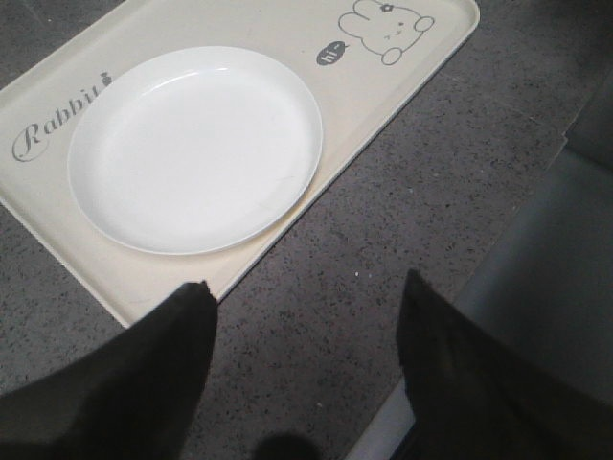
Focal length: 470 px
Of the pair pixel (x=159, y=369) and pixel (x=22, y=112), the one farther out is pixel (x=22, y=112).
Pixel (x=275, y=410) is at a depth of 270 mm.
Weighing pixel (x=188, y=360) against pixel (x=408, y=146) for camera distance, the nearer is pixel (x=188, y=360).
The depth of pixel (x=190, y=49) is 384 mm.
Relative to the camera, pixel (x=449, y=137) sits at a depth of 349 mm.
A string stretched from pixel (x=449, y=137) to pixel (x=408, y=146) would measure 31 mm.
